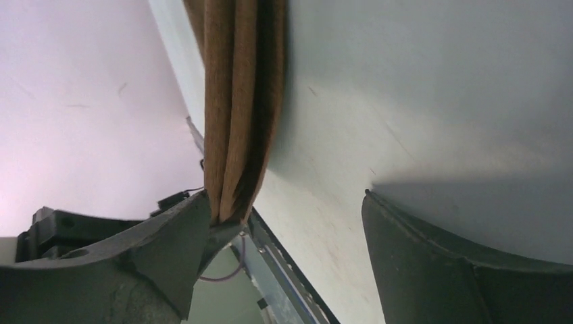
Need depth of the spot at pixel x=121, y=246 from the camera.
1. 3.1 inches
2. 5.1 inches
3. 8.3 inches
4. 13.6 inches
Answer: 1
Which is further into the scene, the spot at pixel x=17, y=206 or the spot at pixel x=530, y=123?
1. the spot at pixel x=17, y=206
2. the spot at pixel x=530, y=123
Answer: 1
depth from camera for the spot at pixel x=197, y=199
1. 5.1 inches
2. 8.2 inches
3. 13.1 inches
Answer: 1
